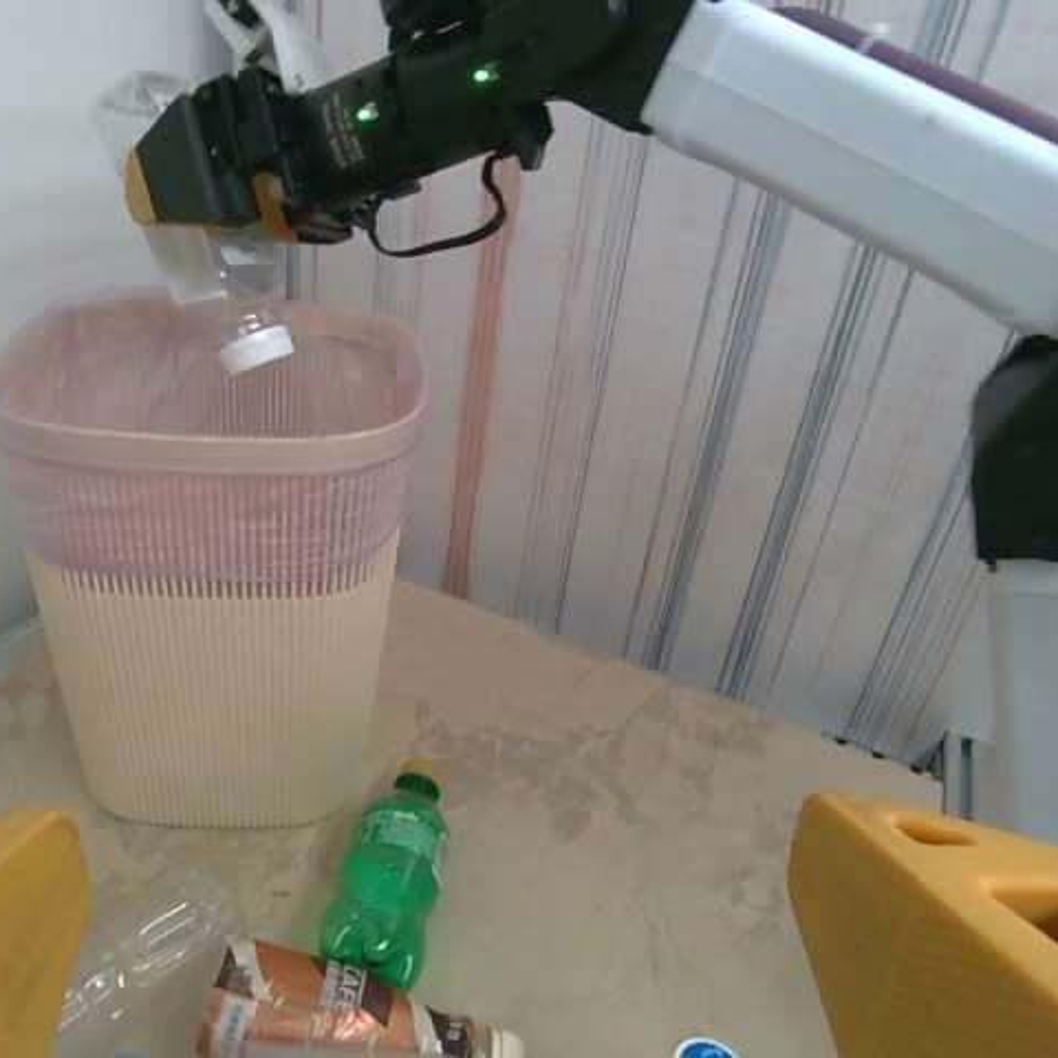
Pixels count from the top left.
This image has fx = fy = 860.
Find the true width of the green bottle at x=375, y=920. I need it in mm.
56 millimeters

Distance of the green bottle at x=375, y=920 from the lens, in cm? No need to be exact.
48 centimeters

